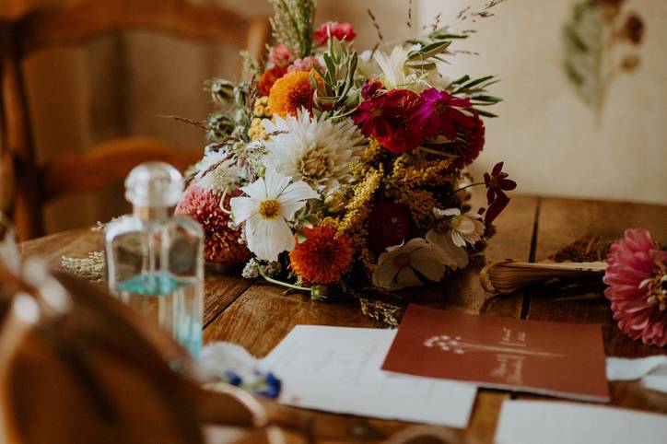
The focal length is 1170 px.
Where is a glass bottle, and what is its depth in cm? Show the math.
Location: (158, 254)
Endpoints: (140, 166), (192, 354)
Span in pixels = sqrt((192 - 140)**2 + (354 - 166)**2) = 195 px
True span ~ 14.0 cm
Depth = focal length * true span / span in pixels = 1170 * 14.0 / 195 = 84.0 cm
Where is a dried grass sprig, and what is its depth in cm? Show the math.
Location: (86, 265)
Endpoints: (60, 262), (105, 268)
Span in pixels = sqrt((105 - 60)**2 + (268 - 262)**2) = 45 px
True span ~ 4.2 cm
Depth = focal length * true span / span in pixels = 1170 * 4.2 / 45 = 109.2 cm
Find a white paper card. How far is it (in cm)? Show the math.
Location: (360, 379)
Endpoints: (270, 353), (469, 410)
Span in pixels = sqrt((469 - 270)**2 + (410 - 353)**2) = 207 px
True span ~ 15.2 cm
Depth = focal length * true span / span in pixels = 1170 * 15.2 / 207 = 85.9 cm
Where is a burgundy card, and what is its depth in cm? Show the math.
Location: (502, 353)
Endpoints: (395, 338), (603, 366)
Span in pixels = sqrt((603 - 395)**2 + (366 - 338)**2) = 210 px
True span ~ 16.3 cm
Depth = focal length * true span / span in pixels = 1170 * 16.3 / 210 = 90.8 cm
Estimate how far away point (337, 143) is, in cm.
103.3
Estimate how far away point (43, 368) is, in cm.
65.4
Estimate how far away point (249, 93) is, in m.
1.126
